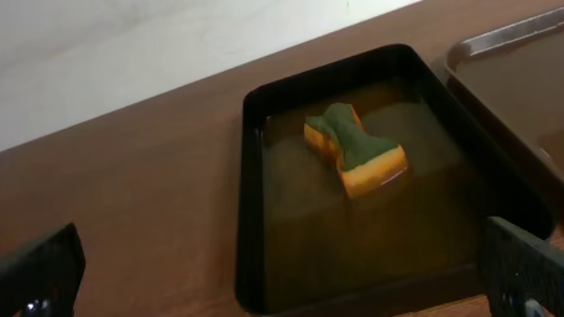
The forward distance from the fingertips along the gripper's axis to the sponge is 19.8cm.
The lateral shift required before the jaws line up with the sponge is 6.9cm to the right.
